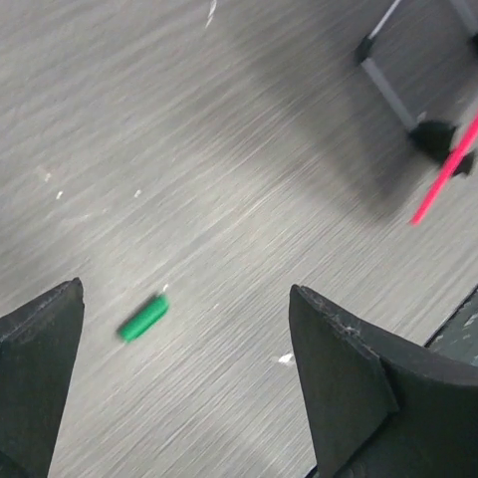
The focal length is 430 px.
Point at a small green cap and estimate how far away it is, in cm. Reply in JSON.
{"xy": [144, 317], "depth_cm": 31.5}
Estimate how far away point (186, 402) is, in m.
0.335
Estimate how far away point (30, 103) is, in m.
0.290
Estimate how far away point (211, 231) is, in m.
0.342
